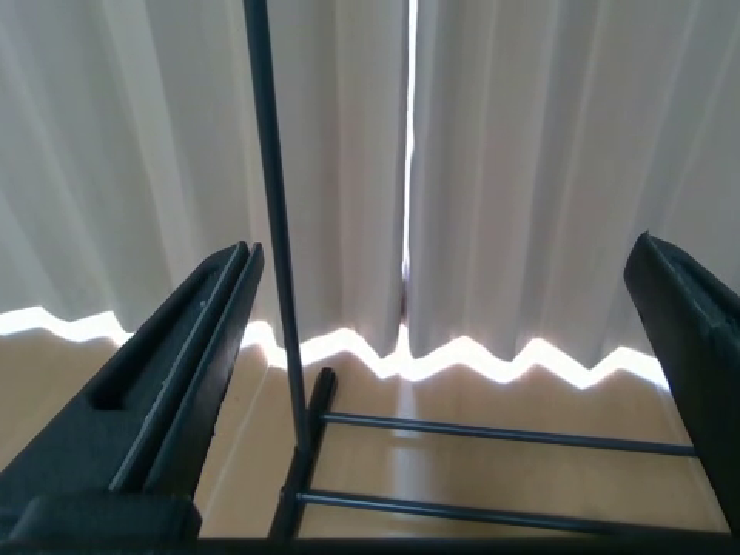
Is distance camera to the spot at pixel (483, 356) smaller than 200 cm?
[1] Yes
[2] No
[1]
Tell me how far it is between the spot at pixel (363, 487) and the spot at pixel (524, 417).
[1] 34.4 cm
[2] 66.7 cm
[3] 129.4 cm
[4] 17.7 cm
[1]
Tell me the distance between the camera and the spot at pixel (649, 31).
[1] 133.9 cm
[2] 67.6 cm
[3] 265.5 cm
[2]
